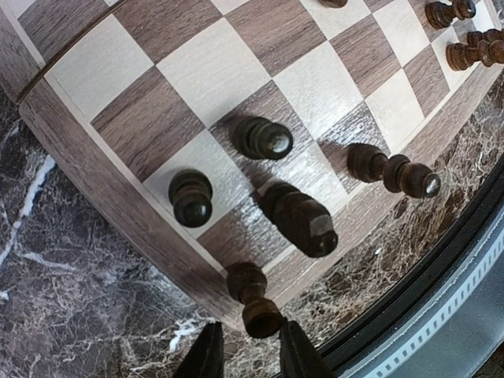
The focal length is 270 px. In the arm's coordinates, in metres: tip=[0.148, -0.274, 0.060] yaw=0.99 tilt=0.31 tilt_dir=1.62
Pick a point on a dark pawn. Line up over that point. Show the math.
Dark pawn: pixel (370, 165)
Where the gripper would land: (237, 298)
Error right in the picture ≈ 0.053 m
Error up in the picture ≈ 0.060 m
Picture right, in the arm's axes = (cos(yaw), sin(yaw)) = (cos(0.99), sin(0.99)) = (0.549, 0.836)
Picture up, in the arm's axes = (-sin(yaw), cos(yaw)) = (-0.836, 0.549)
Move = error right × picture right + error up × picture up = 0.053 × (0.549, 0.836) + 0.060 × (-0.836, 0.549) = (-0.021, 0.077) m
Goal = tip + move = (0.148, -0.274) + (-0.021, 0.077) = (0.127, -0.197) m
Length of the move = √((-0.021)² + 0.077²) = 0.080 m
Lined up to begin with (within 0.02 m)? 0.080 ≥ 0.02, so no
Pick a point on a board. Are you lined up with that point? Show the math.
Board: pixel (134, 90)
Where the gripper would land: (237, 298)
Error right in the picture ≈ -0.035 m
Error up in the picture ≈ 0.090 m
Picture right, in the arm's axes = (cos(yaw), sin(yaw)) = (cos(0.99), sin(0.99)) = (0.549, 0.836)
Picture up, in the arm's axes = (-sin(yaw), cos(yaw)) = (-0.836, 0.549)
Move = error right × picture right + error up × picture up = -0.035 × (0.549, 0.836) + 0.090 × (-0.836, 0.549) = (-0.094, 0.020) m
Goal = tip + move = (0.148, -0.274) + (-0.094, 0.020) = (0.054, -0.254) m
Length of the move = √((-0.094)² + 0.020²) = 0.096 m
Lined up (within 0.02 m)? 0.096 ≥ 0.02, so no
